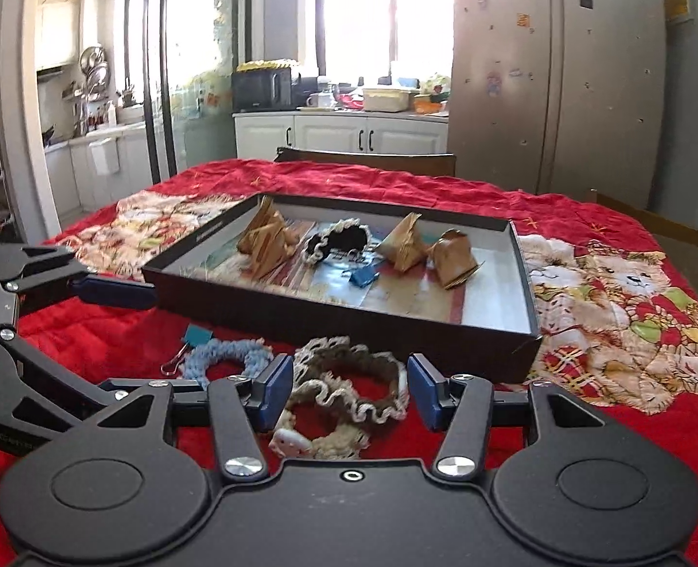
The depth of the spot at pixel (221, 137) is 2.2 m.
In this image, the depth of the spot at pixel (546, 59) is roughly 1.0 m.
The range offset of the spot at pixel (502, 171) beyond the spot at pixel (274, 556) is 1.3 m.
The range from the camera to the spot at pixel (379, 152) is 1.8 m.
Seen from the camera, the spot at pixel (202, 132) lies at a depth of 2.0 m.
From the look of it, the spot at pixel (185, 75) is 1.8 m from the camera.
